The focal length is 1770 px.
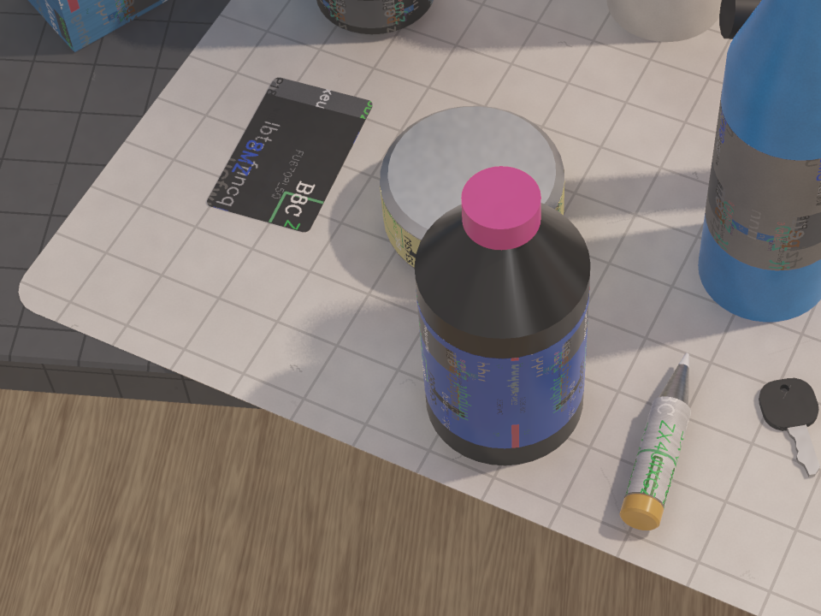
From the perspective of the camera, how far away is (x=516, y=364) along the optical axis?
2.286ft

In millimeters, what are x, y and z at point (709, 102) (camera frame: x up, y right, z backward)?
(101, 147, -873)

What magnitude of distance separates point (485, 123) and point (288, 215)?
104 mm

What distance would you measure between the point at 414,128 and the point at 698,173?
139 mm

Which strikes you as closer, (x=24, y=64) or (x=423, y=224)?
(x=423, y=224)

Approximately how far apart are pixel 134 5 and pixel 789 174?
0.374 metres

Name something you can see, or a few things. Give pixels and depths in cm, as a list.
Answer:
- marker [658,453]: 74.4 cm
- card [290,154]: 86.7 cm

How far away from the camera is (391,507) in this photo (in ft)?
4.787

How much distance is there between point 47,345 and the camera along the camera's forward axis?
31.97 inches

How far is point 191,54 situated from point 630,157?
0.232m

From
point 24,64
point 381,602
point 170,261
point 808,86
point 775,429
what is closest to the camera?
point 808,86

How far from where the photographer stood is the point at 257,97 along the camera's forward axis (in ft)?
2.920

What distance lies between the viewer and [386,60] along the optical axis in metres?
0.899

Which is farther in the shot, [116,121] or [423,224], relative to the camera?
[116,121]

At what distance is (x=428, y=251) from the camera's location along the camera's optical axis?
0.697 m

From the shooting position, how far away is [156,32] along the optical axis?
3.017 feet

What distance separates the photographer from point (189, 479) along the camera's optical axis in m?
1.484

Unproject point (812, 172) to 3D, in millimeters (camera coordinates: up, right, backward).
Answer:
(54, 161, -710)
